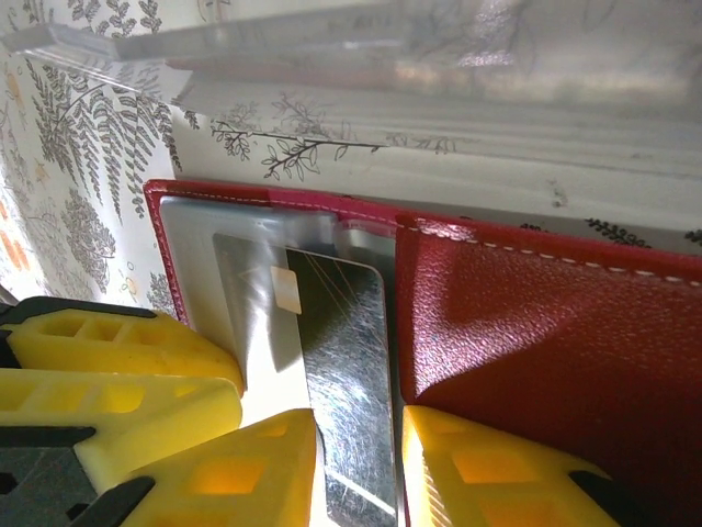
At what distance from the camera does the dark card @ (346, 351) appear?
9.9 centimeters
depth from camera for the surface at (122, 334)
12.8 centimeters
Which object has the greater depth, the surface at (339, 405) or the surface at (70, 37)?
the surface at (70, 37)
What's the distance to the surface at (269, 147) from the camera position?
10.5 centimeters
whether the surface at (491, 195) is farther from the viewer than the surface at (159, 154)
no
